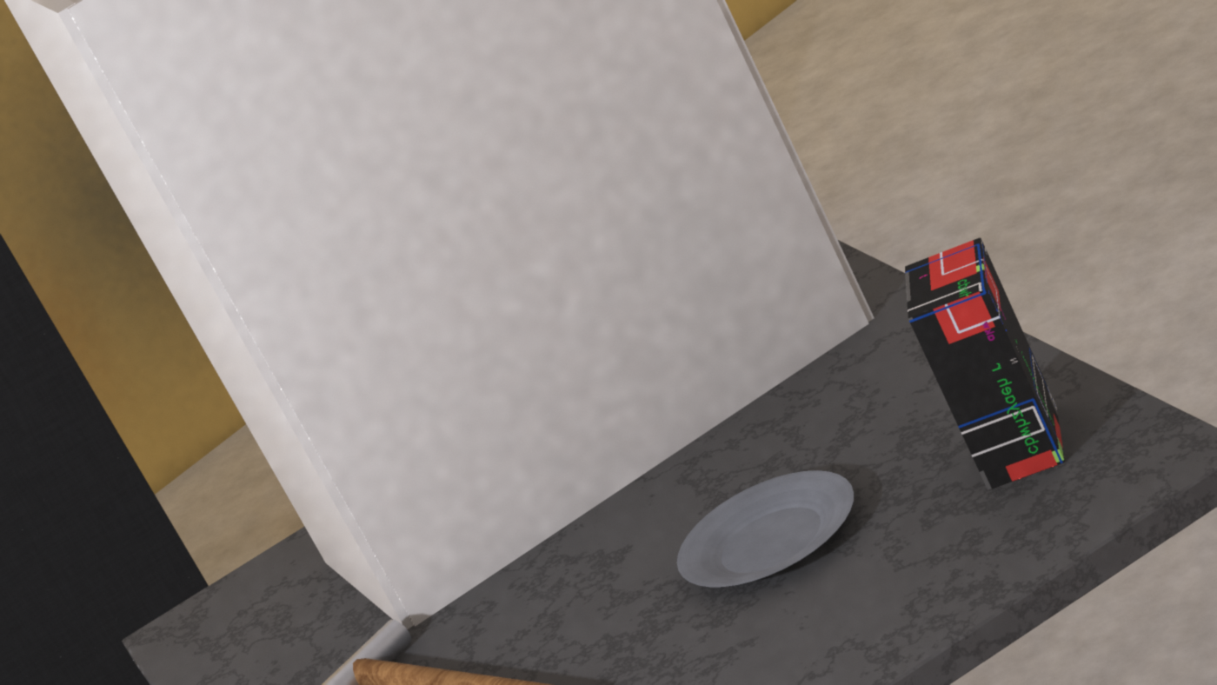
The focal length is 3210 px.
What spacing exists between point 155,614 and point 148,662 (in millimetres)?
1301

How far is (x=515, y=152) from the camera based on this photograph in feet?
8.95

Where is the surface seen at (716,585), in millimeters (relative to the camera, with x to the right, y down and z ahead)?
(87, 195, 2576)

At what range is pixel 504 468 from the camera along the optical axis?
2.79 meters

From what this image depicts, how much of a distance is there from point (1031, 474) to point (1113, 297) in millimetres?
1916

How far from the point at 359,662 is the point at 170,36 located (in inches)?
21.71

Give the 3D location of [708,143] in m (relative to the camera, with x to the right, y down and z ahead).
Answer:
(0.087, -0.173, 2.799)

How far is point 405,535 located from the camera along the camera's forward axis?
276.2cm

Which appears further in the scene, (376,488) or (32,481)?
(32,481)

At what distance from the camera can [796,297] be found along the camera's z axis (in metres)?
2.87

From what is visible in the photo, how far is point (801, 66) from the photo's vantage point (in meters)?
5.70

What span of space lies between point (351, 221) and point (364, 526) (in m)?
0.27

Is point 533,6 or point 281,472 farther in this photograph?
point 281,472

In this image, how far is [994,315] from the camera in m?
2.48

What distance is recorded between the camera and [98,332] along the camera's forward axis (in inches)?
205.69

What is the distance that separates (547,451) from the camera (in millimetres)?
2800

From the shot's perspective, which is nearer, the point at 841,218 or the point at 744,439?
the point at 744,439
